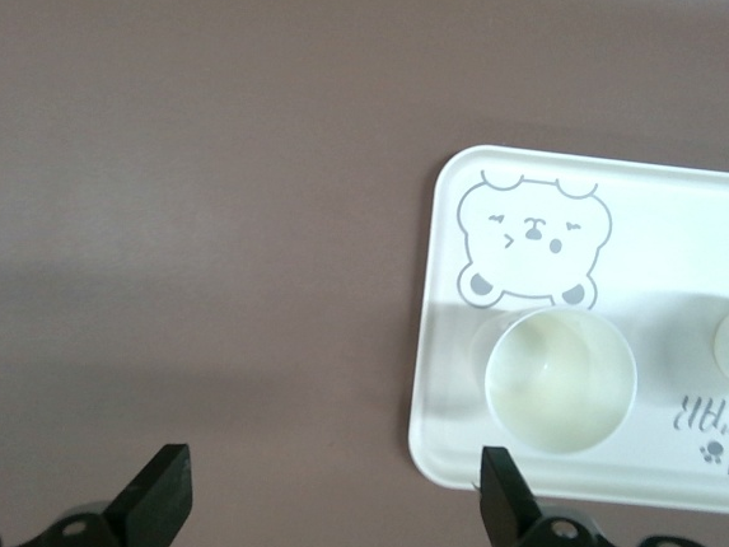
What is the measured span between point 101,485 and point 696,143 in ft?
1.513

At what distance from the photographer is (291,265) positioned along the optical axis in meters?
0.327

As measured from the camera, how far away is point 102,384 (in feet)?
1.066

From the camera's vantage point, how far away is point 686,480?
327 millimetres

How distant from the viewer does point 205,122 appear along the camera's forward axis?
1.071ft

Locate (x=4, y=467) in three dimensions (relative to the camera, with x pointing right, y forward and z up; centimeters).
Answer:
(-24.0, 32.4, -12.9)

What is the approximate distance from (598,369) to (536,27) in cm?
22.6

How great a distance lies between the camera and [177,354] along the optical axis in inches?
12.81

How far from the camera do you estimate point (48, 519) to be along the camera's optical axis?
0.324 m

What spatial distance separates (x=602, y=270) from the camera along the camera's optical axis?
12.84 inches

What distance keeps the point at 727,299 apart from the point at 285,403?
0.999 feet

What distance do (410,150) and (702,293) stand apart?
0.717ft

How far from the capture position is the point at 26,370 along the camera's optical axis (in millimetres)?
324

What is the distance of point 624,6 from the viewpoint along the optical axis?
0.331m

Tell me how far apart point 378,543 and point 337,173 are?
0.249 metres

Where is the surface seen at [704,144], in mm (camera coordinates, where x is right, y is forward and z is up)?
(229, 330, 87)

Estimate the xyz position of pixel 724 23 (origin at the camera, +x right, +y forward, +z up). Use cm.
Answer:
(24.1, 33.1, 16.7)

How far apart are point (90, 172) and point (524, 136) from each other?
288 millimetres
